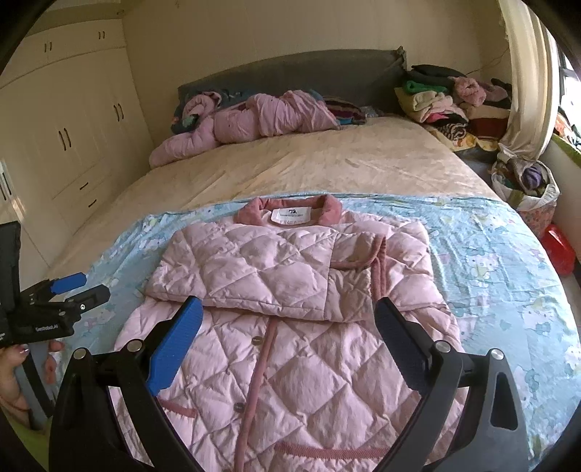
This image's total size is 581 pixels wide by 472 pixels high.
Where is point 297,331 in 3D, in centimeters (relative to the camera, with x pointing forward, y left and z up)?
(28.3, -1.2, -12.5)

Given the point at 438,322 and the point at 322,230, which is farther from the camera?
the point at 322,230

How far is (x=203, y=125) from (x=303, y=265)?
1440 mm

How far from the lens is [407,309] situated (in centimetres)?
26.7

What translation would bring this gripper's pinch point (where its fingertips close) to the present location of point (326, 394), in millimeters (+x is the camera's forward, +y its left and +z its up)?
(75, -41, -138)

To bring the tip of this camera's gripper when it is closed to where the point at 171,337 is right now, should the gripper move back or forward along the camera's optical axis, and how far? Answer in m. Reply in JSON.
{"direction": "back", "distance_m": 0.051}

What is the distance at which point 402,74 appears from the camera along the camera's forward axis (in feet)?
4.328

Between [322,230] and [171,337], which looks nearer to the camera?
[171,337]

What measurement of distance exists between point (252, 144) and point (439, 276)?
3.985 feet

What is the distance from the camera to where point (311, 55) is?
4.760 ft

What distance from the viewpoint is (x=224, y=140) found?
136.0cm

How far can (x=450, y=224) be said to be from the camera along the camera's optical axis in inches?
16.84

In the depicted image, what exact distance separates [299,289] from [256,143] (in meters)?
1.162

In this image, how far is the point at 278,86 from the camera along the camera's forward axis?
63.59 inches

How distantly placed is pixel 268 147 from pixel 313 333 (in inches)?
41.06

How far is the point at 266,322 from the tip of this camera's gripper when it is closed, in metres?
0.194

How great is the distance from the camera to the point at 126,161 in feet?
6.447

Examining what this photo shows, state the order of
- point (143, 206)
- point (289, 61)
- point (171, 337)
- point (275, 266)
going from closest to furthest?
point (171, 337) < point (275, 266) < point (143, 206) < point (289, 61)

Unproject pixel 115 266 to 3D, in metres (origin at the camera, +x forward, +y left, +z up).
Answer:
(0.526, 0.526, -0.085)

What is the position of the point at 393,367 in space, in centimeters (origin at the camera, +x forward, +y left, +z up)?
(20.6, -12.1, -14.9)

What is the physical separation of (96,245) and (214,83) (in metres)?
1.826

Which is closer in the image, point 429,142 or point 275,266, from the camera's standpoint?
point 275,266

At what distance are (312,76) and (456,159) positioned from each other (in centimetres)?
141.9

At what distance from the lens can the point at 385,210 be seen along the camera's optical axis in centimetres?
51.7

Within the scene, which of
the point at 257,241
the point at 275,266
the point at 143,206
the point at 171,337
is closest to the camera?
the point at 171,337

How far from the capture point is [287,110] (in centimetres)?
116.7

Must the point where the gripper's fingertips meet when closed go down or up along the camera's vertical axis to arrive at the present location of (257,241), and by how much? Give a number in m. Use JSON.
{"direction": "up", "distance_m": 0.032}
